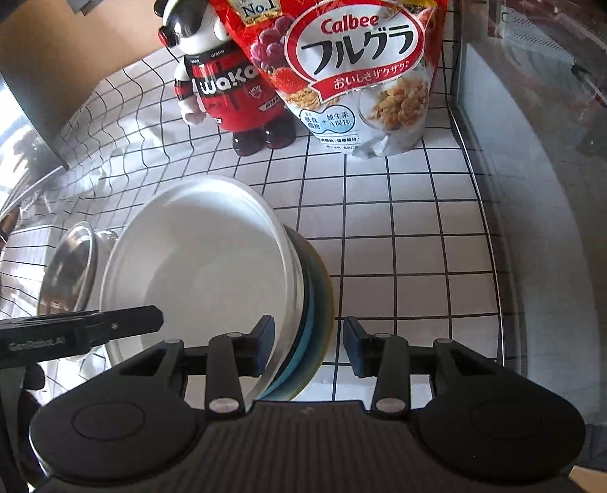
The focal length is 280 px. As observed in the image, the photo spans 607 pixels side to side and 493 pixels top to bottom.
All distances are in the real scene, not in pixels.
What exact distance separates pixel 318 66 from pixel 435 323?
252mm

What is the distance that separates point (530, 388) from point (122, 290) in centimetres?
21.1

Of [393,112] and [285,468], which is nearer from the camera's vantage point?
[285,468]

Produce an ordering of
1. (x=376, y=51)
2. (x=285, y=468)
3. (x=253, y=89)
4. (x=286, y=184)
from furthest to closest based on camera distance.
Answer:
(x=286, y=184)
(x=253, y=89)
(x=376, y=51)
(x=285, y=468)

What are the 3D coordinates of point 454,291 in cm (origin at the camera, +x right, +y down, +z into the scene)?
(12.9, 3.1, 22.3)

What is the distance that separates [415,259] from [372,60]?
7.72 inches

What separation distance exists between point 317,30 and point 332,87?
6.1cm

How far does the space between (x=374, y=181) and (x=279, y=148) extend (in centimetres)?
13.7

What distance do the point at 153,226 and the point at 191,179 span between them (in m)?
0.04

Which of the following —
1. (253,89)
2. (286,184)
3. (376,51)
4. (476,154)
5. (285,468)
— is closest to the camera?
(285,468)

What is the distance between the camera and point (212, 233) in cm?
16.5

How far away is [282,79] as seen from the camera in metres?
0.23

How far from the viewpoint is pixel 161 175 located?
40.2 centimetres

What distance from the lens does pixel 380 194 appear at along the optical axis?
0.28m

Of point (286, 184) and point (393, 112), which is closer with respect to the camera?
point (393, 112)

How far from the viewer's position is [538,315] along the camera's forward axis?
13.2 centimetres

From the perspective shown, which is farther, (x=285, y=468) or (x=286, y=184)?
(x=286, y=184)

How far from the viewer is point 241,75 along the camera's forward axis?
0.800 ft

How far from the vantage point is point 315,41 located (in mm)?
202

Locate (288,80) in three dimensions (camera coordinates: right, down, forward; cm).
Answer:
(-1.8, -16.9, 23.4)

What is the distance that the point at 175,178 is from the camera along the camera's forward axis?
386mm

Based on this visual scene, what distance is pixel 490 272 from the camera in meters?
0.22

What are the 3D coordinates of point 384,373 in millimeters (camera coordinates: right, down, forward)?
(21, 32, 70)
